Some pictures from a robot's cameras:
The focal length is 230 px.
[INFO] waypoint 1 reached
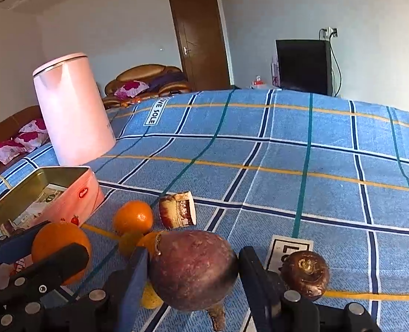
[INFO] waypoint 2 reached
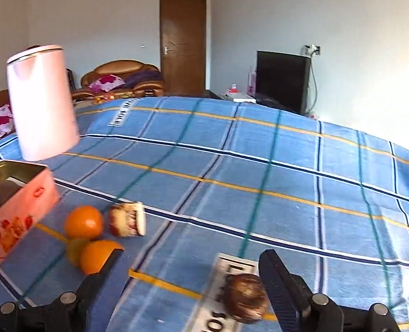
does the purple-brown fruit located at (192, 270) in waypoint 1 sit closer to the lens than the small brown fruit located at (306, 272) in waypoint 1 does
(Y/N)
Y.
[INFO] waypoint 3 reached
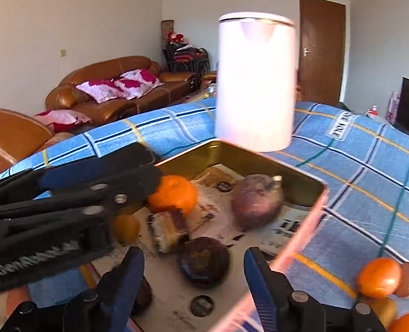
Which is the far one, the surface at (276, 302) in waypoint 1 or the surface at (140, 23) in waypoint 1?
The surface at (140, 23) in waypoint 1.
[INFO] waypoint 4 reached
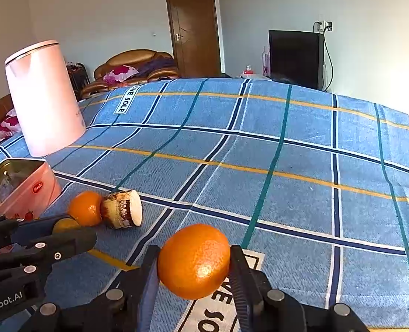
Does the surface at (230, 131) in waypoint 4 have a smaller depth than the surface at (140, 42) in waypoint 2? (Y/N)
Y.
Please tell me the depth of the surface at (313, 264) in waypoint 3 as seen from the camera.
6.6 inches.
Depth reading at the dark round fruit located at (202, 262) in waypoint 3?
5.8 inches.
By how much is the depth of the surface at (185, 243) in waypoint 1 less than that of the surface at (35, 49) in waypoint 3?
61.3 inches.
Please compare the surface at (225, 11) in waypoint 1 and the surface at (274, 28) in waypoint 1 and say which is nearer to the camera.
The surface at (274, 28) in waypoint 1.
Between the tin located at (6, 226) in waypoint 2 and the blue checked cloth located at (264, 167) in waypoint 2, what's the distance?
13.4 inches.
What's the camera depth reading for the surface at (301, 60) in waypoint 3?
140.5 inches.
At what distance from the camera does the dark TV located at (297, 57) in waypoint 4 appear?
58.7 inches.
